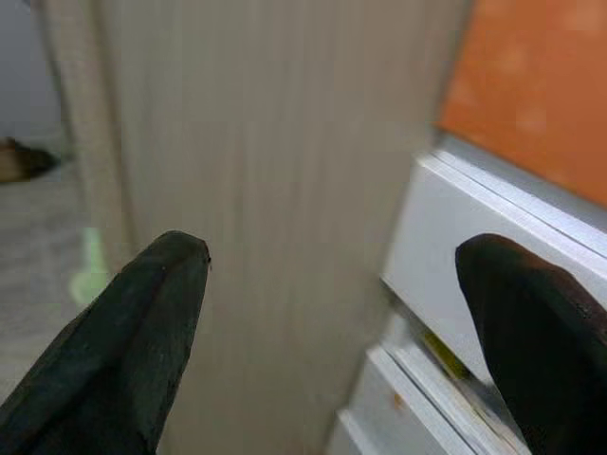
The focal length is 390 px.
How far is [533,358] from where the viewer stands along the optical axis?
0.07m

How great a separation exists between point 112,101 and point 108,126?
1.3cm

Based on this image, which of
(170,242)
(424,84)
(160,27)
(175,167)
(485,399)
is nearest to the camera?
(170,242)

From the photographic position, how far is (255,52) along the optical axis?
214mm

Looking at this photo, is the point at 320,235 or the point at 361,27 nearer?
the point at 361,27

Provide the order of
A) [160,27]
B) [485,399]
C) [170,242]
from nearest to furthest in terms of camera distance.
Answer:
1. [170,242]
2. [160,27]
3. [485,399]

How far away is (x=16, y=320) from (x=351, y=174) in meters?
0.99

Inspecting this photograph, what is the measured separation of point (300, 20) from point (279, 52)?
2.1 cm

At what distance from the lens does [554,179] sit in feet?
0.85

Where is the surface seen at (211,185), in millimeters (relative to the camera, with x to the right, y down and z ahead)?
(-60, -25, 245)

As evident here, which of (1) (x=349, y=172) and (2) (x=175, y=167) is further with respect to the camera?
(1) (x=349, y=172)

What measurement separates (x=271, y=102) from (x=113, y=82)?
89 mm

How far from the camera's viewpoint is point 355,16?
234 millimetres

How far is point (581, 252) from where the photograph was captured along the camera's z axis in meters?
0.24

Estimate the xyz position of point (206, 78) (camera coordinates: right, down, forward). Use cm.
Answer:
(-5.3, -7.8, 20.7)

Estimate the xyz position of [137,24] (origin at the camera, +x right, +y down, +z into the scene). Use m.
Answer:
(-0.077, -0.092, 0.177)

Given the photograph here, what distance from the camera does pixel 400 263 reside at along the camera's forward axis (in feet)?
1.27

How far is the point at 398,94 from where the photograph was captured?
0.28m

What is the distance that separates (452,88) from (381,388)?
35.8 cm

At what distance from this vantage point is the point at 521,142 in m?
0.27

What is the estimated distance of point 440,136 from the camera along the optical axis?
1.094 feet

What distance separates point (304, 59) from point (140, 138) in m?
0.11

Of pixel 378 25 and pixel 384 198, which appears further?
pixel 384 198
